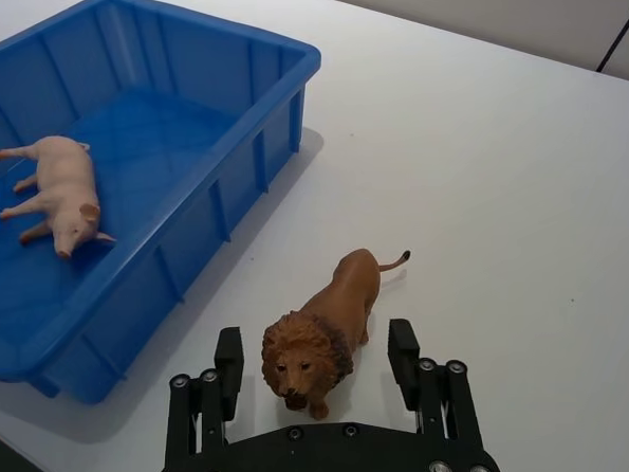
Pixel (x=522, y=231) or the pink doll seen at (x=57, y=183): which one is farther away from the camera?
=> Pixel (x=522, y=231)
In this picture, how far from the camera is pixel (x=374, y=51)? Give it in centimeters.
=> 41.1 cm
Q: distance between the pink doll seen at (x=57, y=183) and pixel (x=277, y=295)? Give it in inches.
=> 5.6 in
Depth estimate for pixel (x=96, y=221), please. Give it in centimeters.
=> 22.6 cm
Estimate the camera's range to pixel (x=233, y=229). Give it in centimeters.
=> 25.4 cm
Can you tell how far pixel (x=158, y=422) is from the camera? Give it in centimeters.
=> 18.4 cm
